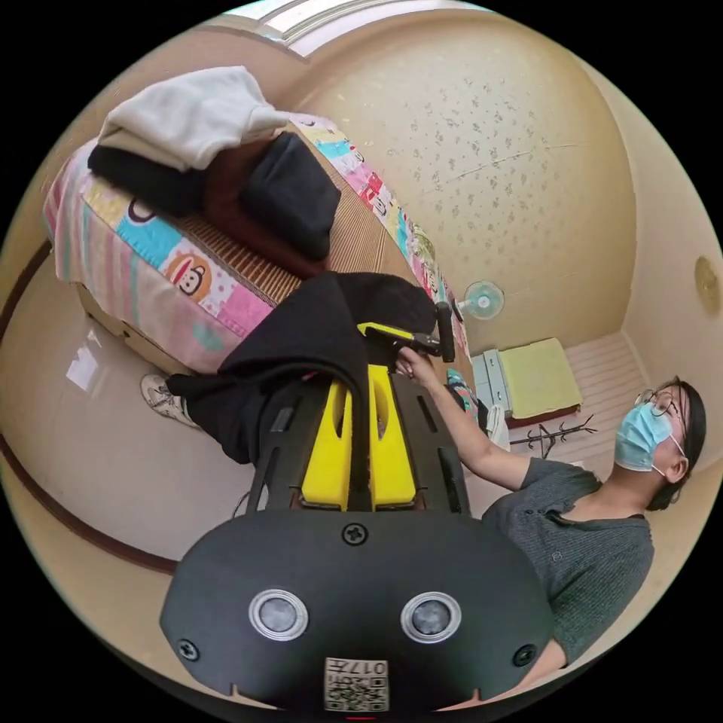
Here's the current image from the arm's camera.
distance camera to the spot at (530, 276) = 162.5 centimetres
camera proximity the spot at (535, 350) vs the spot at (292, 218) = the spot at (292, 218)
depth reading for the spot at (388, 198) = 116.5 centimetres
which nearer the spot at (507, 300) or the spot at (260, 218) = the spot at (260, 218)
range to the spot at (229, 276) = 27.2 centimetres
